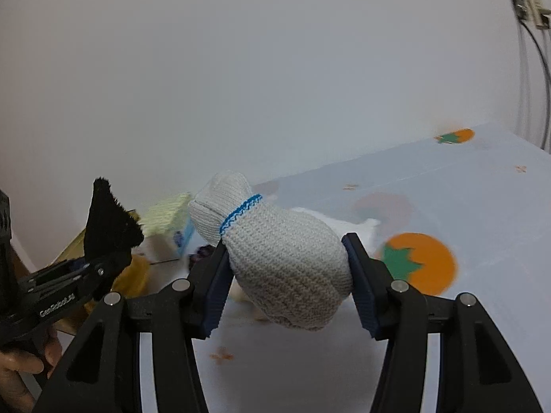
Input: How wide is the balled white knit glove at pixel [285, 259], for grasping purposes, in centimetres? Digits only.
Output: 4.8
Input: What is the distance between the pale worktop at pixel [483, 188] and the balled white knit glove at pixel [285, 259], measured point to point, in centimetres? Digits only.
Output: 34.6
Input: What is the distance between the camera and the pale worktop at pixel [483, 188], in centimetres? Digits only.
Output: 27.5
